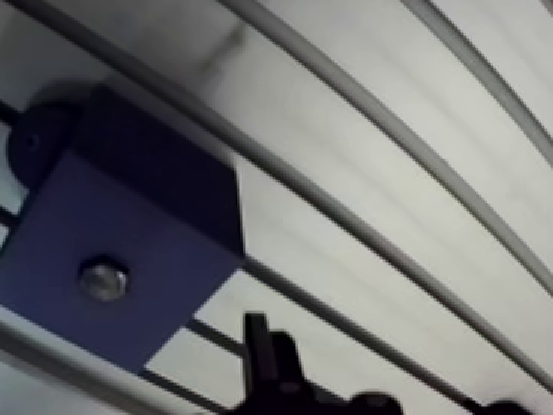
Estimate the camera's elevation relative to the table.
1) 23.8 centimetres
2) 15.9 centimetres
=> 1) 23.8 centimetres
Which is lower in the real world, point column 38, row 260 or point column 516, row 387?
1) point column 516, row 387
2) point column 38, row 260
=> 1) point column 516, row 387
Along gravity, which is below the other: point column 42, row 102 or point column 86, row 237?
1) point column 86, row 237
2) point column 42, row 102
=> 2) point column 42, row 102
